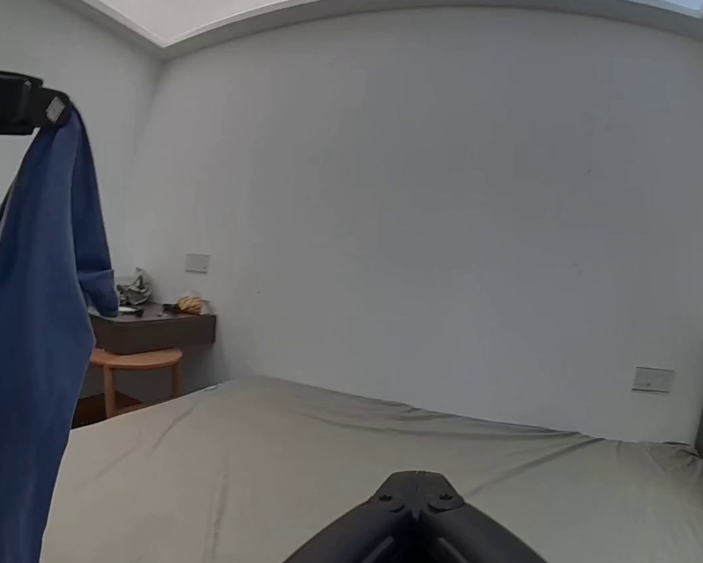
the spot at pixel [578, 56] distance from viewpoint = 1.269 metres
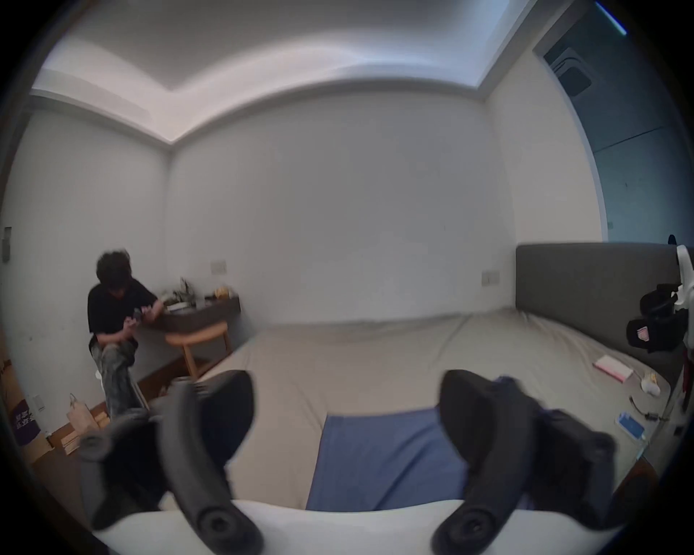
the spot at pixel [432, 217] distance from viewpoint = 1.340 metres
